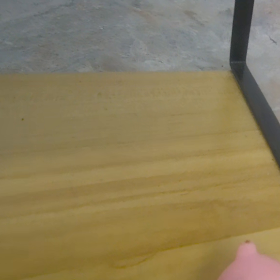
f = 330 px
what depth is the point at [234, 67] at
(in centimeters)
Looks like 21.7 centimeters.
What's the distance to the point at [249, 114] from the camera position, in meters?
About 0.186 meters.
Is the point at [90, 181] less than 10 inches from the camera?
Yes
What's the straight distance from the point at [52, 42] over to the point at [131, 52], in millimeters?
It's about 54 millimeters.
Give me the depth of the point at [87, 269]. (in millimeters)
Estimated at 129 millimeters.
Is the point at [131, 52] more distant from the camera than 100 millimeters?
Yes
